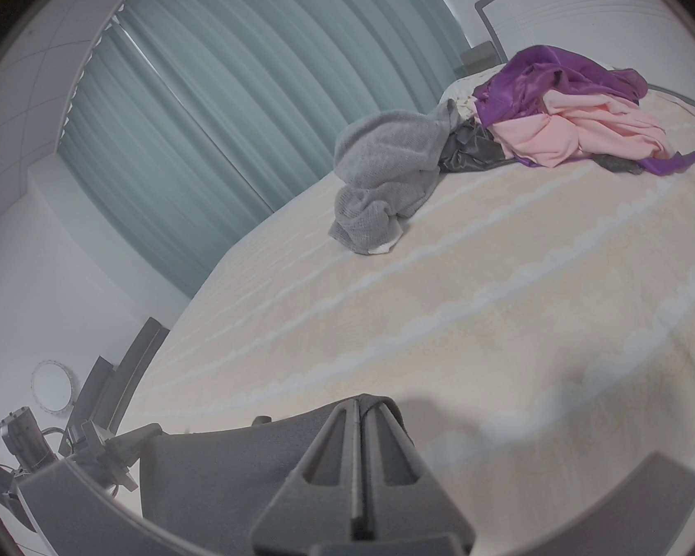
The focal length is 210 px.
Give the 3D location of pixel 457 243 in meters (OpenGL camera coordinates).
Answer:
(0.096, 0.031, -0.173)

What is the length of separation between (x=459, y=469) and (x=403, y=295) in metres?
0.124

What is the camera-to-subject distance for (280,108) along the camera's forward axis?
1093mm

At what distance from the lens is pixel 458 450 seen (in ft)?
0.244

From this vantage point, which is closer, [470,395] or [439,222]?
[470,395]

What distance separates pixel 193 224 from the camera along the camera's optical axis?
5.223 ft

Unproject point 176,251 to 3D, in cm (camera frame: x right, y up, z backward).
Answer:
(-167.6, 28.5, -176.5)

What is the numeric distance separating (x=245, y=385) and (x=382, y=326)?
0.166 meters

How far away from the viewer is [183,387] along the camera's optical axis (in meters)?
0.303

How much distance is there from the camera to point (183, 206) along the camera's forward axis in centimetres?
148.8

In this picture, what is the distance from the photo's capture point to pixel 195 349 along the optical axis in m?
0.394

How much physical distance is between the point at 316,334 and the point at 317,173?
55.06 inches

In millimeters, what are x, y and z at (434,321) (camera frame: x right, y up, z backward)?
(59, -29, -135)

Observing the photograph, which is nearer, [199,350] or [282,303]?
[282,303]

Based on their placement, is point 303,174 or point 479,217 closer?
point 479,217

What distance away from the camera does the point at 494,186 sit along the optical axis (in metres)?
0.198

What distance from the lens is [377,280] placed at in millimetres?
200

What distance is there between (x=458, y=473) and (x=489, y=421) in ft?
0.094

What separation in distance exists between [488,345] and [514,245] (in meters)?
0.085

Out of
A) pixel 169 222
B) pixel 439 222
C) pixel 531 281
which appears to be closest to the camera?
pixel 531 281

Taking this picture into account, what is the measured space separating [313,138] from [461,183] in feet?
4.229

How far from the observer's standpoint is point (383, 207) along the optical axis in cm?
20.8

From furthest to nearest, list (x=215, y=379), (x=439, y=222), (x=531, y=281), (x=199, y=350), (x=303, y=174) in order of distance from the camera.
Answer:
(x=303, y=174), (x=199, y=350), (x=215, y=379), (x=439, y=222), (x=531, y=281)
